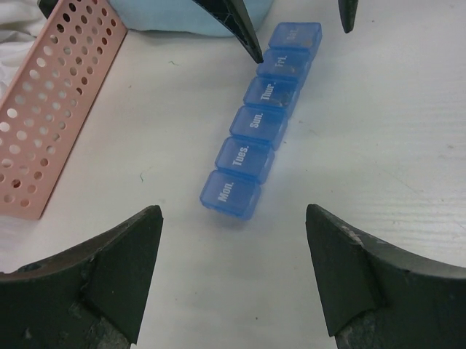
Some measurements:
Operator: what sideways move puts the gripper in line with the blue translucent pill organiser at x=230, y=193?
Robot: Left: 2 mm
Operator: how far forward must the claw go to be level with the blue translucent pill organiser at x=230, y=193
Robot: 35 mm
